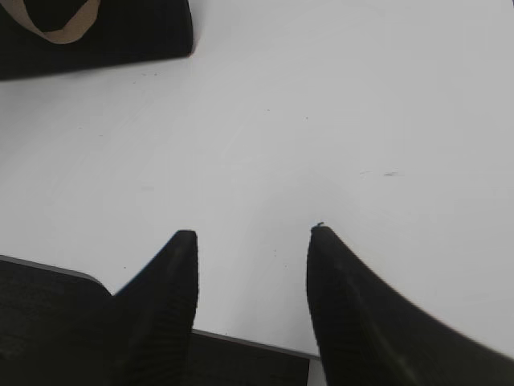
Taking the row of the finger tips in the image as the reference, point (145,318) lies below it.
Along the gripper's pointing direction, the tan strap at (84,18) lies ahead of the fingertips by 34.6 cm.
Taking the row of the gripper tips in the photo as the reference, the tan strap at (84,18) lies above it.
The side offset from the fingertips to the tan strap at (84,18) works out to 16.9 cm left.
